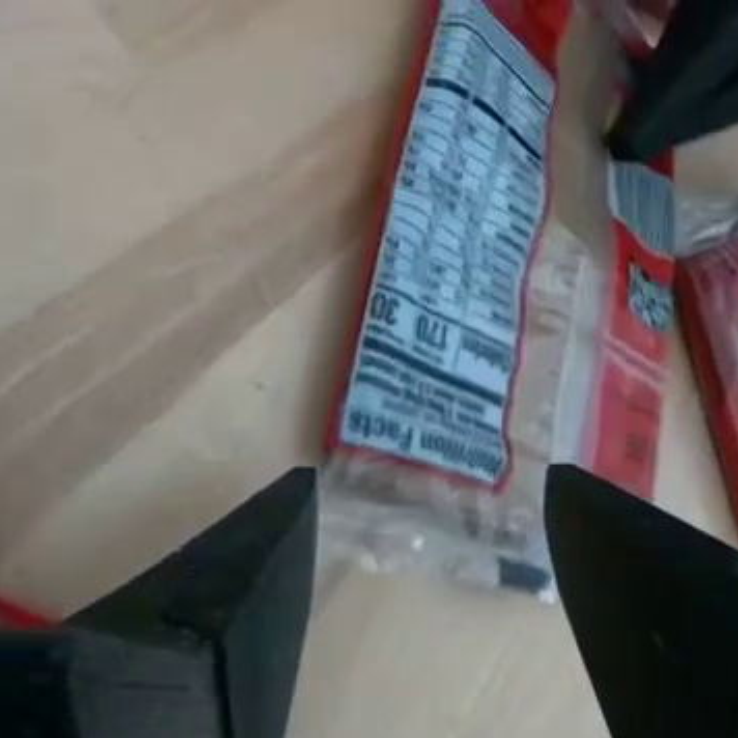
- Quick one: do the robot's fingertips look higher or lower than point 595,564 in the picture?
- higher
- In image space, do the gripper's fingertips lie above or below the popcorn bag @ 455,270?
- below
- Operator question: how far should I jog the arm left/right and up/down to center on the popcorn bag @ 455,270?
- 0.9 centimeters right, 2.5 centimeters up
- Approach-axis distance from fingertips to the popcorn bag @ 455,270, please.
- 5.1 centimeters
